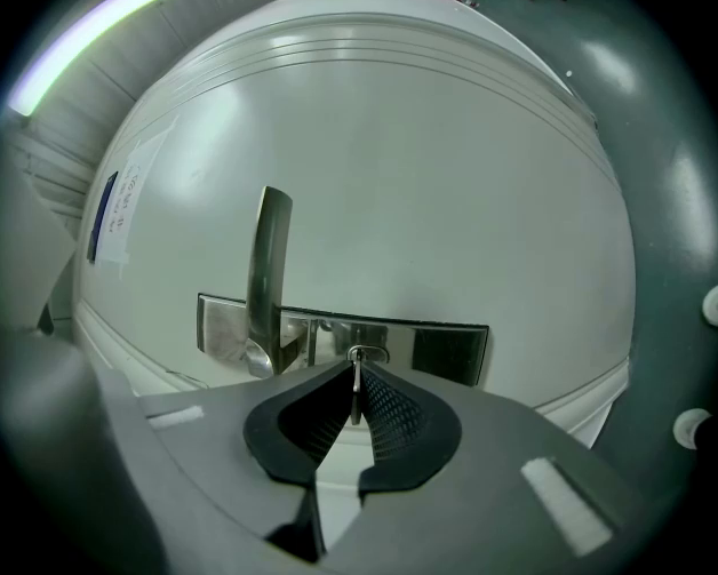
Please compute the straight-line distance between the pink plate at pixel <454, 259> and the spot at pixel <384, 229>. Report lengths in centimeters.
Pink plate not found.
How far is the steel lock plate at pixel <447, 350> from where the picture was taken (centimeters)?
Around 15.8 centimetres.
From the lever handle at pixel <271, 270>, how far is the spot at pixel <379, 285> (centimeters)?
Around 9.7 centimetres.
